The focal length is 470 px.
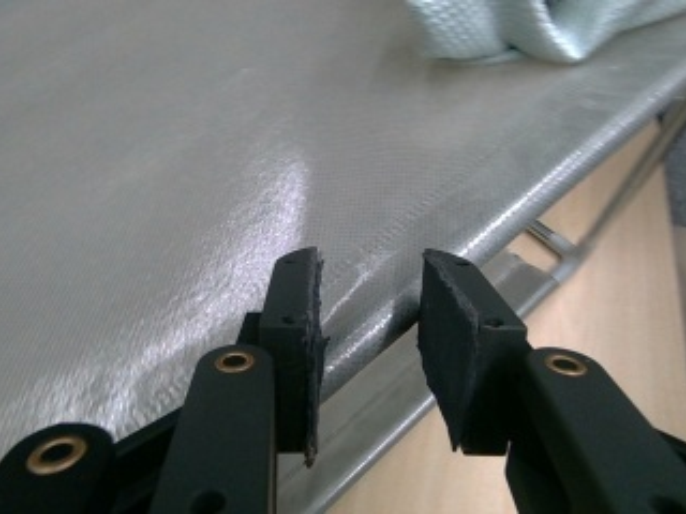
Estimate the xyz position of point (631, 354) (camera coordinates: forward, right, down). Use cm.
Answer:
(30.2, 18.5, 6.3)

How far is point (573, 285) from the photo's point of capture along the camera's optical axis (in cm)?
32.9

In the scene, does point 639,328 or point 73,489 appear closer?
point 73,489

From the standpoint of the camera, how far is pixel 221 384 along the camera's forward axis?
64 millimetres

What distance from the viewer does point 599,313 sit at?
318 millimetres

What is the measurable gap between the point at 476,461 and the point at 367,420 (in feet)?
0.222

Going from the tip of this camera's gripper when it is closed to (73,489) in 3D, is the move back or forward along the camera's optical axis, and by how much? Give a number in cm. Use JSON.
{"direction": "back", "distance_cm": 6.4}

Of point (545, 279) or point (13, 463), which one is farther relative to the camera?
point (545, 279)

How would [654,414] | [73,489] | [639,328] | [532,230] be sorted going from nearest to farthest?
1. [73,489]
2. [654,414]
3. [639,328]
4. [532,230]

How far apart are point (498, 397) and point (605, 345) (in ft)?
0.902

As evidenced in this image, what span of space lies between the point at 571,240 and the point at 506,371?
30.9 centimetres

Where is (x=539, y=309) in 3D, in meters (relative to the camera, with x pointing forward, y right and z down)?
(0.321, 0.134, 0.036)

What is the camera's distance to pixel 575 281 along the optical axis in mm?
330

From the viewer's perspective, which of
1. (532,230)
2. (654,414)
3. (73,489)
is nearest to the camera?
(73,489)

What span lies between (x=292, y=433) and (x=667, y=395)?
30.2 centimetres

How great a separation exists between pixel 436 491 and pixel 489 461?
36 millimetres

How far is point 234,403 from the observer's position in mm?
61

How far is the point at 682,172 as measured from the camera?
1.146 metres

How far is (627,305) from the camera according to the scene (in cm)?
32.0

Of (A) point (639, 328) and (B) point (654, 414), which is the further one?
(A) point (639, 328)

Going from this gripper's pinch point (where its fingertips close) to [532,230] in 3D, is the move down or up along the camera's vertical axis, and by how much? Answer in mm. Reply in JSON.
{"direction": "up", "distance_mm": 28}

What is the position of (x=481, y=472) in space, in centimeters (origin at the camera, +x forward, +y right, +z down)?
(27.2, 8.0, 12.6)

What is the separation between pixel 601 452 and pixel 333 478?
0.790 feet

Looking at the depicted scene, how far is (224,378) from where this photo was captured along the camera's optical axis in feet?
0.215

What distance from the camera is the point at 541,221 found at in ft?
1.171

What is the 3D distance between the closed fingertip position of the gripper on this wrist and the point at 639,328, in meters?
0.276

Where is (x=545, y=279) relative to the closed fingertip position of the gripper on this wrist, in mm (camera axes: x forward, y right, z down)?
(218, 136, 8)
